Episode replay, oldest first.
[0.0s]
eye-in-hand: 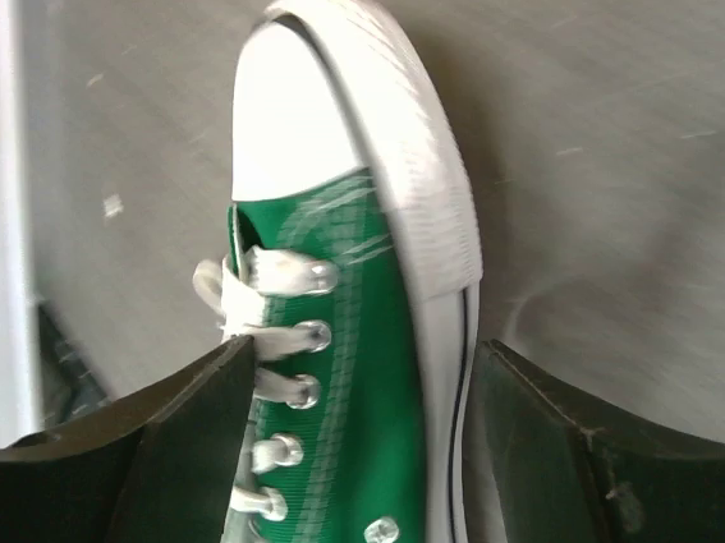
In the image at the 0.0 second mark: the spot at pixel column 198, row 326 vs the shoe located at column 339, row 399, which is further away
spot at pixel column 198, row 326

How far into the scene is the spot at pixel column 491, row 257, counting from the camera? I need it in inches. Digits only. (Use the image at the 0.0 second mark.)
6.6

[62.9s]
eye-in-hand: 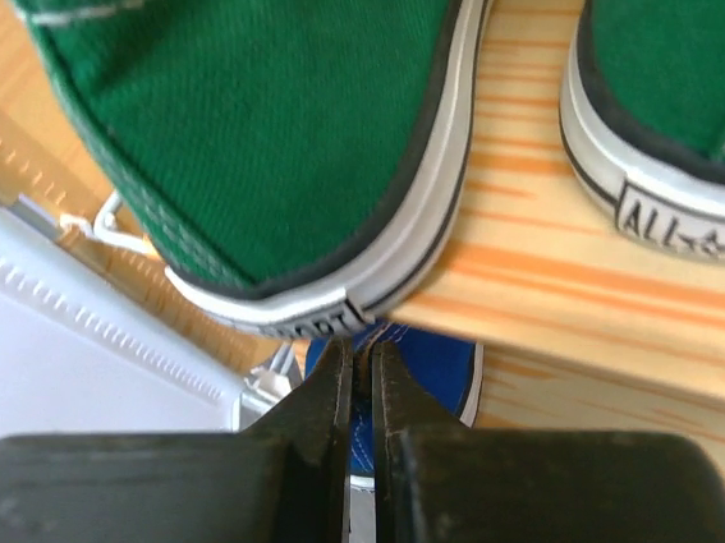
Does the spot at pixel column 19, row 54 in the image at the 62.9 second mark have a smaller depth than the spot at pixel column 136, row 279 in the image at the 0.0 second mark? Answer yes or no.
yes

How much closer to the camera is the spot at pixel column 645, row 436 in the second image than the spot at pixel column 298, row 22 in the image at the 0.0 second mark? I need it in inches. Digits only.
4.0

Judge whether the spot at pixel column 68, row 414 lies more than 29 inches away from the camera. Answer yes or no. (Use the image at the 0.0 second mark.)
no

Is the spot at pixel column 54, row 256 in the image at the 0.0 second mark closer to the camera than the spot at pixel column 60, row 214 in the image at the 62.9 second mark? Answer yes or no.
no

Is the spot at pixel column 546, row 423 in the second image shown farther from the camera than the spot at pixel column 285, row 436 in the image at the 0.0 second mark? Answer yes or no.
yes

